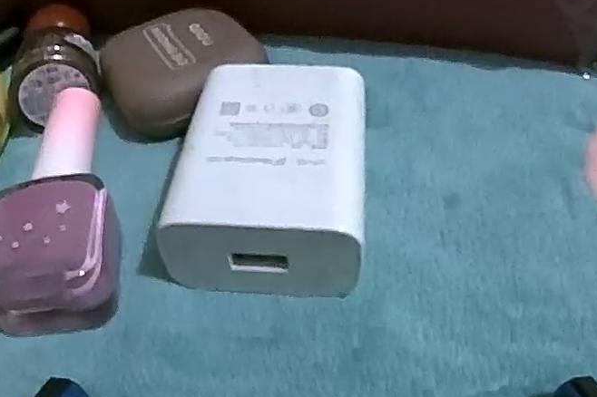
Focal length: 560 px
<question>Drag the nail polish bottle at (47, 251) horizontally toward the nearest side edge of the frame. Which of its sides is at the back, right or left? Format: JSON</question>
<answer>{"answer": "right"}</answer>
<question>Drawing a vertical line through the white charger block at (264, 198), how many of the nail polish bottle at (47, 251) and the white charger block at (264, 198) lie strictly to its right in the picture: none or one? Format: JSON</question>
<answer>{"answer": "none"}</answer>
